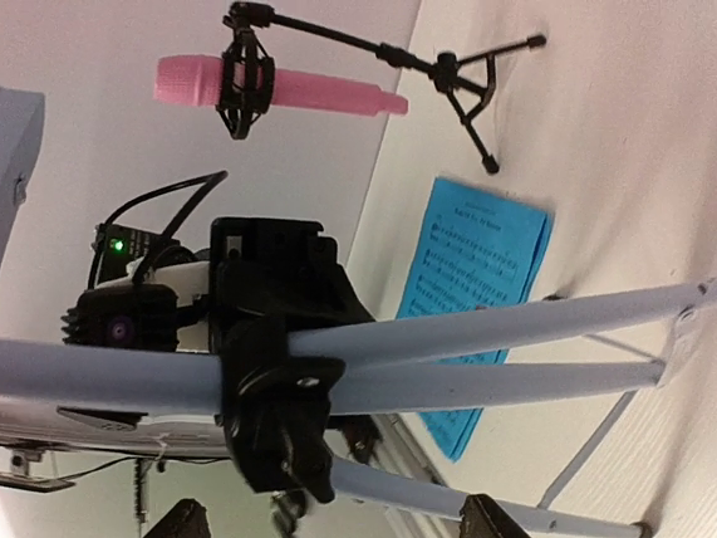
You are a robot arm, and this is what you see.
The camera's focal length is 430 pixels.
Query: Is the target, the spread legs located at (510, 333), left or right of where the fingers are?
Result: It's right for the spread legs located at (510, 333).
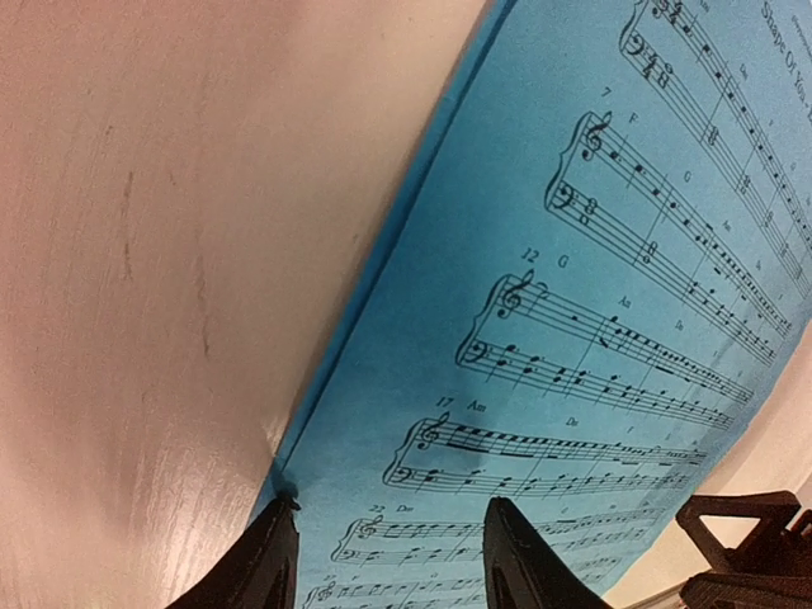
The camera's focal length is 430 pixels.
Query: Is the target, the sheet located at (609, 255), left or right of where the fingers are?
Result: It's right for the sheet located at (609, 255).
